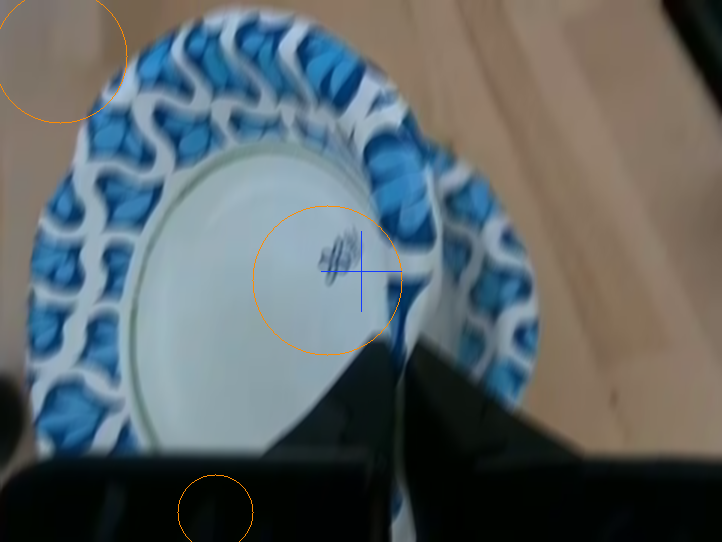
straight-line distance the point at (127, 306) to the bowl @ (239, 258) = 1.8 in
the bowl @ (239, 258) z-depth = 6.4 in
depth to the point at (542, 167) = 9.2 in
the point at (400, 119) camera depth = 4.2 in
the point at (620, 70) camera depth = 9.2 in
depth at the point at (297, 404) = 5.8 in
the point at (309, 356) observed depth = 5.8 in
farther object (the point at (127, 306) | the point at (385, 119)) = the point at (127, 306)
